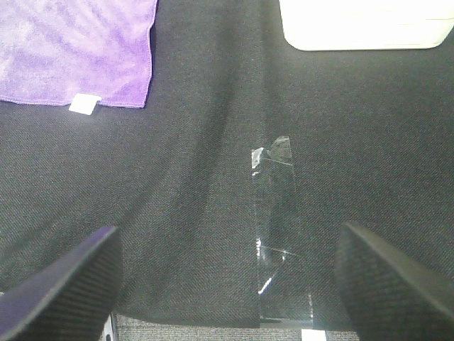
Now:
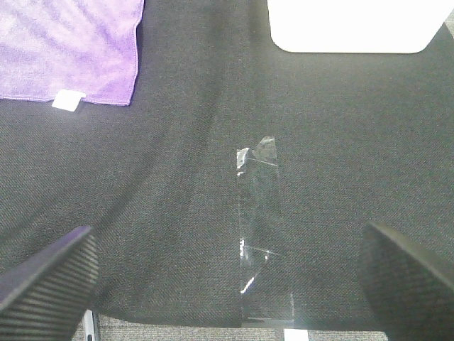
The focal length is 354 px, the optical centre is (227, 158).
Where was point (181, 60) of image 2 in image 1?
[195, 61]
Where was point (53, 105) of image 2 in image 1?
[70, 109]
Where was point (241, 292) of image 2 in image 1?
[259, 292]
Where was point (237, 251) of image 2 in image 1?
[253, 251]
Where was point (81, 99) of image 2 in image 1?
[97, 102]
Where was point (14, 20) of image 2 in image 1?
[31, 26]
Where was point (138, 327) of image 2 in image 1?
[155, 327]
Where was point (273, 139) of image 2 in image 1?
[288, 138]
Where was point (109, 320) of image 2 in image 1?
[127, 320]
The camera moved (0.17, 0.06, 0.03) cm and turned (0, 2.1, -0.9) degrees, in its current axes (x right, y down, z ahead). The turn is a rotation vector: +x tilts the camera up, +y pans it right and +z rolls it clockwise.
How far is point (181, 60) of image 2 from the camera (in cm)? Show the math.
In image 1: (195, 61)
Lens distortion: small
Corrected for the turn = (195, 61) rotated by (0, -2.1, 0.9) degrees = (183, 60)
Disparity in x = 183 - 181 = 2 px, too small to triangulate
Estimated depth ~ 44.4 cm
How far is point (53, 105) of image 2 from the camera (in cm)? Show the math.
In image 1: (70, 109)
Lens distortion: small
Corrected for the turn = (70, 109) rotated by (0, -2.1, 0.9) degrees = (55, 106)
Disparity in x = 55 - 53 = 2 px, too small to triangulate
Estimated depth ~ 40.9 cm
